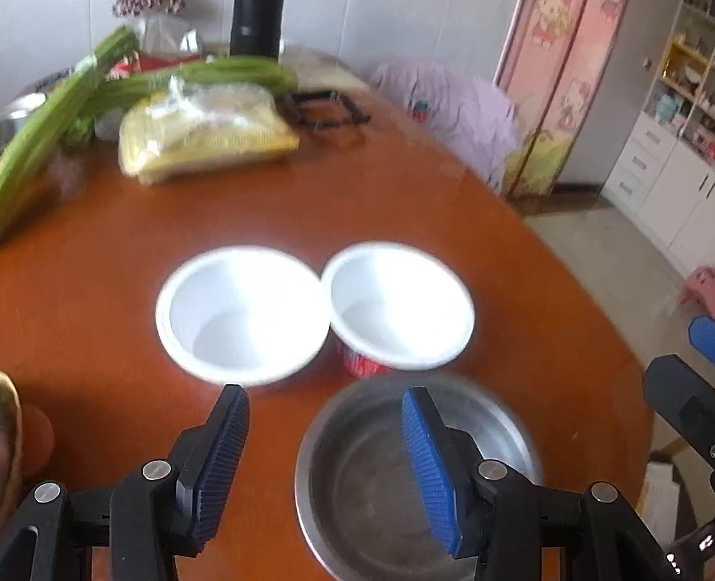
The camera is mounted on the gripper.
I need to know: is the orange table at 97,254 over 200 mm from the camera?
yep

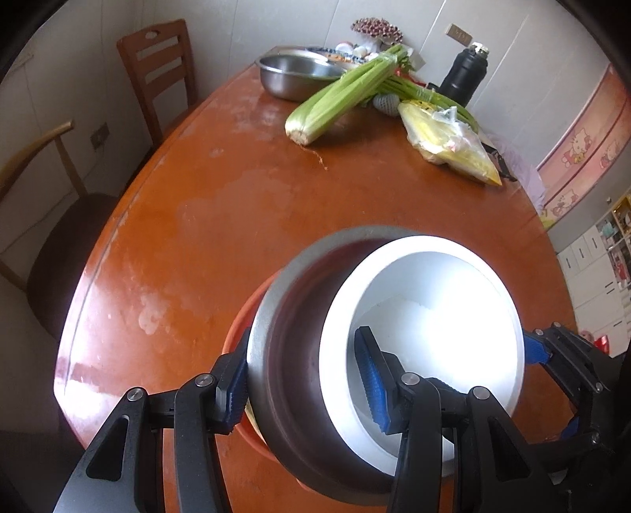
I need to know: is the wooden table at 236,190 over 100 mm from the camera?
yep

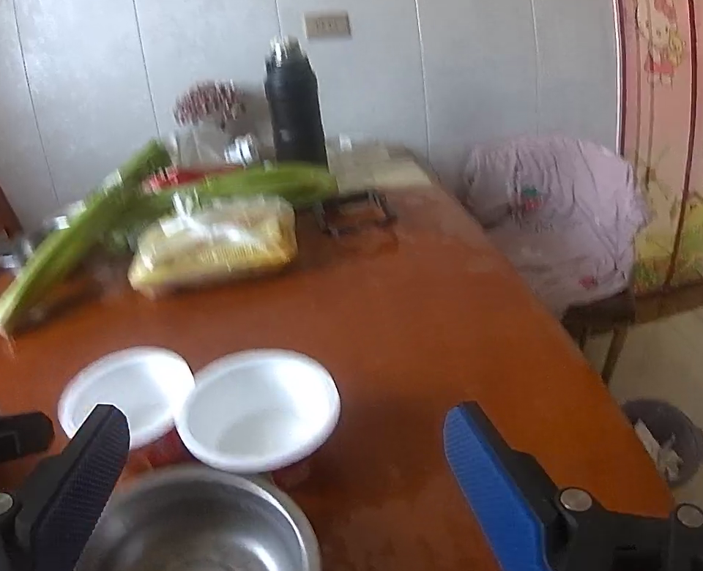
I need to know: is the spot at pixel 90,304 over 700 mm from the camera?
nope

